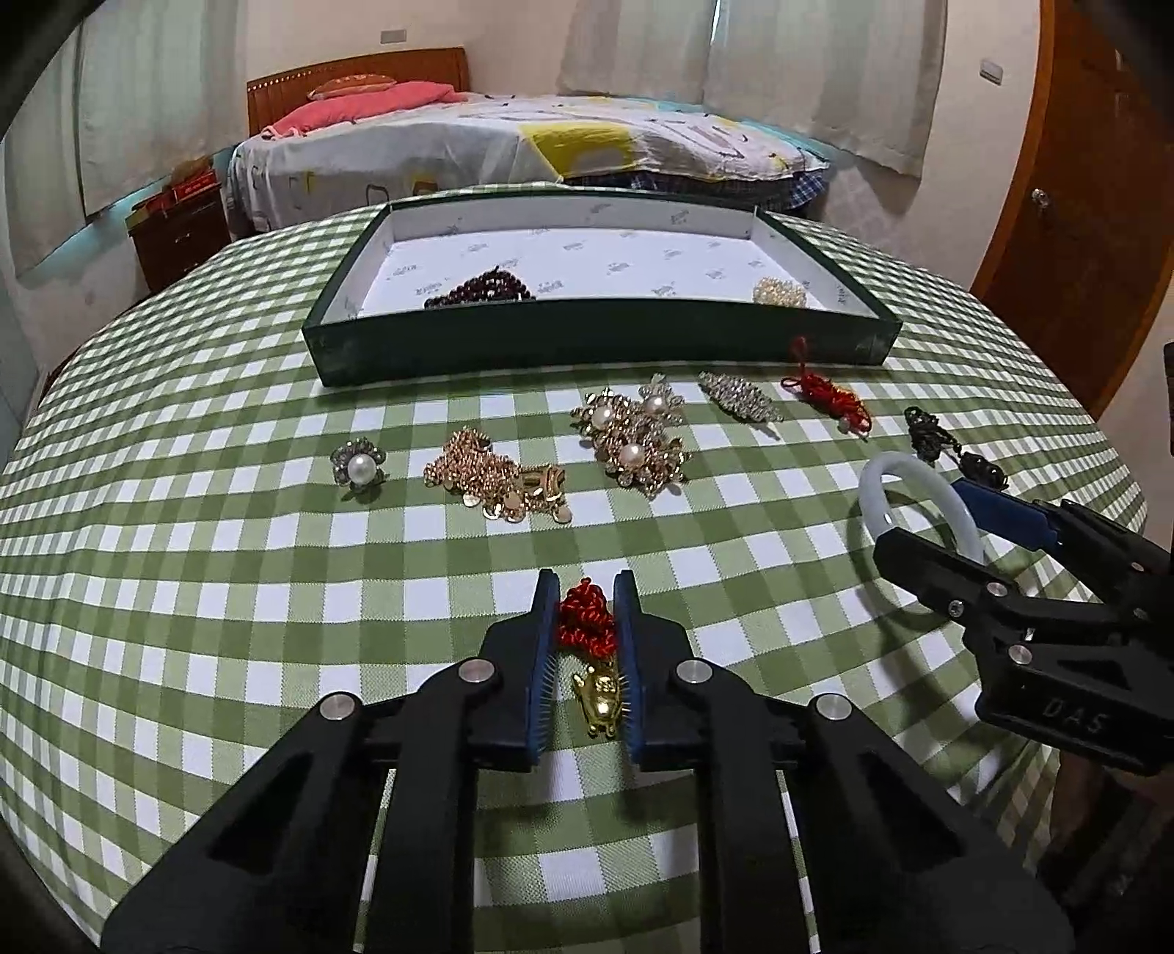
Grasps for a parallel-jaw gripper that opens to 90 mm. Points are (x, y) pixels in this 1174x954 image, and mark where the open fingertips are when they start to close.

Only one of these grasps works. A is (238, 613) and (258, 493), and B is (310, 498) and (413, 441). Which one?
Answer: B

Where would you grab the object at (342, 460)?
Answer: [[343, 531], [373, 426]]

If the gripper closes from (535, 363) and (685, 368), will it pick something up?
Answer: No

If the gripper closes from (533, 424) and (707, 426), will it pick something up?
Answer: Yes

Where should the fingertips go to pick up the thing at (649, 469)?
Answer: [[532, 440], [716, 422]]

